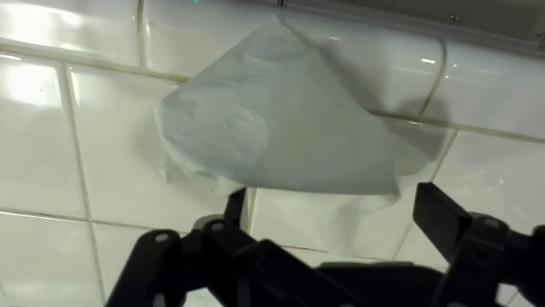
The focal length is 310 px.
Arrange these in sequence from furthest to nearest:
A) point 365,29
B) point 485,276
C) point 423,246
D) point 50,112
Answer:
1. point 423,246
2. point 50,112
3. point 365,29
4. point 485,276

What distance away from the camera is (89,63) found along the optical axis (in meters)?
0.167

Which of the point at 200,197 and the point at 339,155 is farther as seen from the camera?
the point at 200,197

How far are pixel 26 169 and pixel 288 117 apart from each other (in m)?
0.174

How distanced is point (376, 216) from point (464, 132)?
76 millimetres

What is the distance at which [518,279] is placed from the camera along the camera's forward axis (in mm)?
114

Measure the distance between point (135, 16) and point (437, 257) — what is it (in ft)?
0.831

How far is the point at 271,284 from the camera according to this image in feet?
0.266

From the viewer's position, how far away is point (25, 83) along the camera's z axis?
174 millimetres

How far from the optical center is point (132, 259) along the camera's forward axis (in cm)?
9.6

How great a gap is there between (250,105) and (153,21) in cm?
6.4

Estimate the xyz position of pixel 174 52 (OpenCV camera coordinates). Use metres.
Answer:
(-0.052, -0.054, 0.164)

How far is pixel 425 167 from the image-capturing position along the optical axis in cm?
19.6

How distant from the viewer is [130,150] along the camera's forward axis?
19.4 centimetres

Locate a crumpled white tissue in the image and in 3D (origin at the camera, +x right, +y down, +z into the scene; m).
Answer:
(276, 123), at (0.001, -0.017, 0.162)

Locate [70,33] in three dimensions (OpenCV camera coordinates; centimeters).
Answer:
(-10.4, -6.3, 16.0)

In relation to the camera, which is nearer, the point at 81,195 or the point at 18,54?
the point at 18,54

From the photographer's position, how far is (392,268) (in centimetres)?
9.4
